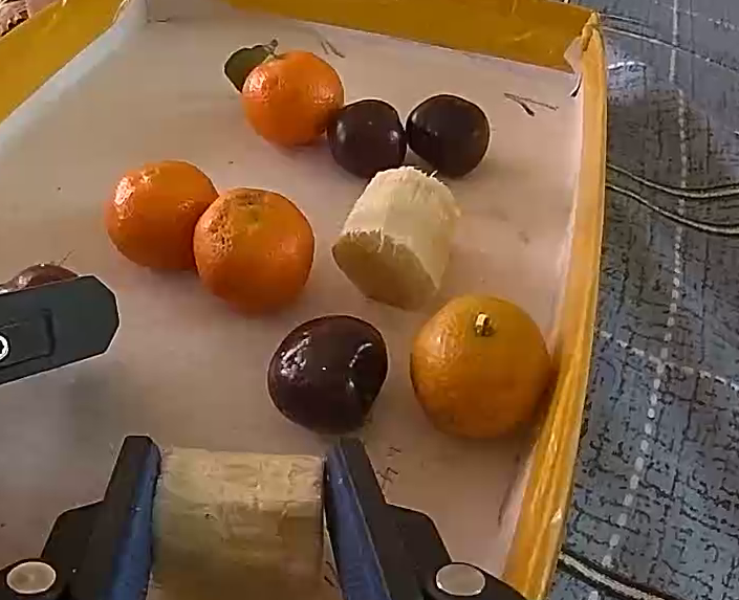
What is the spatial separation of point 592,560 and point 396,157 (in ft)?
0.467

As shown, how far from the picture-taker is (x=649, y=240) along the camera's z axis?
210 mm

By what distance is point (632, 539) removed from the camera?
0.468 feet

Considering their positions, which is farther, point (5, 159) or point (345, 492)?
point (5, 159)

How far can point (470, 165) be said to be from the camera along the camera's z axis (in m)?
0.222

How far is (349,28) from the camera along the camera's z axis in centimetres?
29.1

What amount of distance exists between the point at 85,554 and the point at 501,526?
96 millimetres

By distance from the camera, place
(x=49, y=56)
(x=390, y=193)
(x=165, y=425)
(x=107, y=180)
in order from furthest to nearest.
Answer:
(x=49, y=56), (x=107, y=180), (x=390, y=193), (x=165, y=425)

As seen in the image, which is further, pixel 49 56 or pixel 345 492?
pixel 49 56

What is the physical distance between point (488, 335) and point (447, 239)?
4.4 cm

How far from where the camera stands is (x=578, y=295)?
0.151 metres

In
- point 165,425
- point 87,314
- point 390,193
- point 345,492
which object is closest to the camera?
point 345,492

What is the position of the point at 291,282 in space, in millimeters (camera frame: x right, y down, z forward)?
(-21, -5, 173)

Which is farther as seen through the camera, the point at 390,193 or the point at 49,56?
the point at 49,56

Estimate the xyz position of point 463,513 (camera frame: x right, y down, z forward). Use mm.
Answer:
(24, 50, 145)

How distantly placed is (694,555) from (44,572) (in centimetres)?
14.5

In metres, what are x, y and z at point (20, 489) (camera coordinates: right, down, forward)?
(-0.086, 0.049, 0.140)

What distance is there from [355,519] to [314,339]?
0.207 ft

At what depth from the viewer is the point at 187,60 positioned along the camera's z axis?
0.275 meters

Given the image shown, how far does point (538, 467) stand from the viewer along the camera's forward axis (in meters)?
0.126

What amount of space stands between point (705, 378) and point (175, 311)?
15.9 cm

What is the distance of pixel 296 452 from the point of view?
154 millimetres

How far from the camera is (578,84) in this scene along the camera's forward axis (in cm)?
27.1
